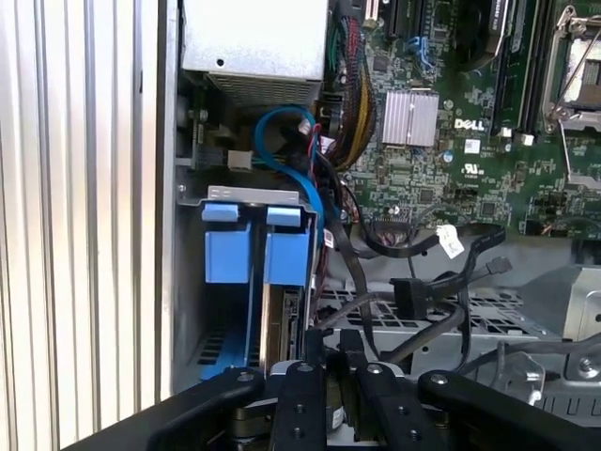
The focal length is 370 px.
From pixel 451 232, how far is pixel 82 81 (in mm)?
319

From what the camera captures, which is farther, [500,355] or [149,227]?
[149,227]

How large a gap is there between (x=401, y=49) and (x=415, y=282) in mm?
240

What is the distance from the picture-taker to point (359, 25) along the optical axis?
23.0cm

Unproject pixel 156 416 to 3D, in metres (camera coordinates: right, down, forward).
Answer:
(-0.035, 0.045, 0.089)

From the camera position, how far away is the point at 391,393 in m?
0.098

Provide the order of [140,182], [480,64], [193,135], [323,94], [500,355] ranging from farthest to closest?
[140,182]
[323,94]
[480,64]
[500,355]
[193,135]

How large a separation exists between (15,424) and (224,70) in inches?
16.00

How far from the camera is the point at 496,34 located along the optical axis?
0.779ft

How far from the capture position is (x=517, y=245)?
0.341m

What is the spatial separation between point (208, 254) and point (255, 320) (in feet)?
0.219

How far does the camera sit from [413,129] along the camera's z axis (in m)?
0.302

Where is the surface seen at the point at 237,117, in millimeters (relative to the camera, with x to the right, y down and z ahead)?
(-43, -75, 247)

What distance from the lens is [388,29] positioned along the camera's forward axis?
29.3 cm

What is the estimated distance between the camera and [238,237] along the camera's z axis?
184mm

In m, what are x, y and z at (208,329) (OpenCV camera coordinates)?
(-0.069, 0.073, 0.274)

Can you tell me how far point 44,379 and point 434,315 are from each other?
14.37 inches

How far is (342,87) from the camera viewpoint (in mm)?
301

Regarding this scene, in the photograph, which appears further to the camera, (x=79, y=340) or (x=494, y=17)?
(x=79, y=340)

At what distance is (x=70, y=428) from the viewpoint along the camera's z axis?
362mm

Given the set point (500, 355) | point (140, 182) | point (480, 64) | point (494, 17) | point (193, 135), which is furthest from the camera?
point (140, 182)

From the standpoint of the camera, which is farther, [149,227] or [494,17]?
[149,227]

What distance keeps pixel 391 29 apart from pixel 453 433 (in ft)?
0.936
